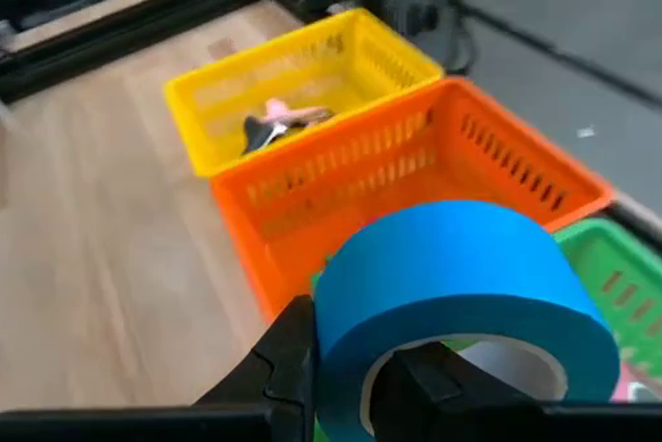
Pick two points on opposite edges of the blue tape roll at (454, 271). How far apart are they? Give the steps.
Actual size ~ 4.9 cm
Edges: (320, 352), (581, 286)
Size in the image = sqrt((581 - 320)**2 + (352 - 286)**2) = 269 px
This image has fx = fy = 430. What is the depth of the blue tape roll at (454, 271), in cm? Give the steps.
Depth = focal length * actual size / size in the image = 430 * 4.9 / 269 = 7.8 cm
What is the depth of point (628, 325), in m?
0.17
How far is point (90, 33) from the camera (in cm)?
48.0
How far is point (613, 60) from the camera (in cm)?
151.3
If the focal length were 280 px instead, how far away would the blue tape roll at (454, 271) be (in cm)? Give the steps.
Depth = focal length * actual size / size in the image = 280 * 4.9 / 269 = 5.1 cm
